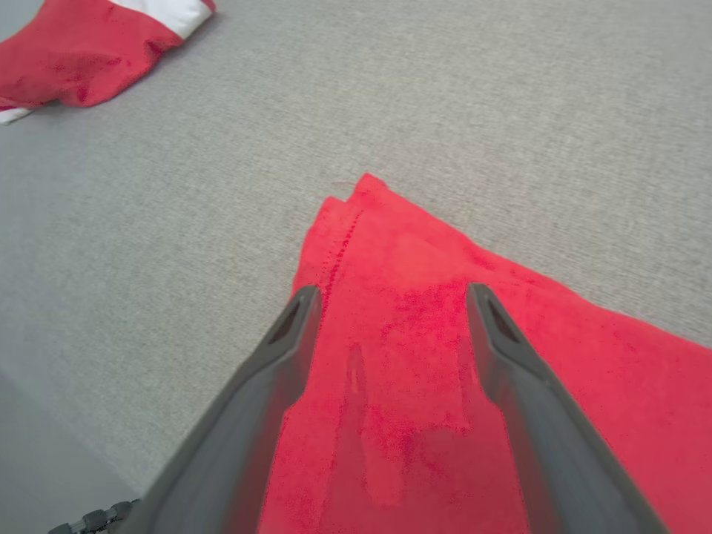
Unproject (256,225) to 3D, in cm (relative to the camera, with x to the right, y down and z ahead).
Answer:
(-6.2, -2.6, 23.2)

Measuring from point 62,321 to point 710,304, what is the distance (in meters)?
0.382

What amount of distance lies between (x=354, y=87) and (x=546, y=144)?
13.1 centimetres

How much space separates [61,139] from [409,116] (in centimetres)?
29.4

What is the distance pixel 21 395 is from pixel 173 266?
160 millimetres

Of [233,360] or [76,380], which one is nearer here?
[233,360]

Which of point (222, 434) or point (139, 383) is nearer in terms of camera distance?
point (222, 434)

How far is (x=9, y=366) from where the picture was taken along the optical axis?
0.902ft

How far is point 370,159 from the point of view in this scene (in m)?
0.227

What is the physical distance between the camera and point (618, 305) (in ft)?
0.548

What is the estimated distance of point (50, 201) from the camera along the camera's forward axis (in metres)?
0.292

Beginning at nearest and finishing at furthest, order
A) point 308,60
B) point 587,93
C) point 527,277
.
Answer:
point 527,277, point 587,93, point 308,60

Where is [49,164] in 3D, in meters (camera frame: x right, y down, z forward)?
(-0.252, -0.085, 0.308)

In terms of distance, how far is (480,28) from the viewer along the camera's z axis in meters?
0.250

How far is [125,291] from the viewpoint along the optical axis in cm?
24.7

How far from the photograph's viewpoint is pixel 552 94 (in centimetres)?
21.5

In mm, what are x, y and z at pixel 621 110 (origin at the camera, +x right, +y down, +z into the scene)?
(155, -92, 201)

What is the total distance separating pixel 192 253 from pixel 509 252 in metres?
0.191

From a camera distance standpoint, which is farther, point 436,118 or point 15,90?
point 15,90

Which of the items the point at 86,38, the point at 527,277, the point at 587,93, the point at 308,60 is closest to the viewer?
the point at 527,277

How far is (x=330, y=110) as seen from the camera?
24.9 centimetres

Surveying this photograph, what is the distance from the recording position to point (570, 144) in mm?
200

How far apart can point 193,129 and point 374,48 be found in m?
0.144
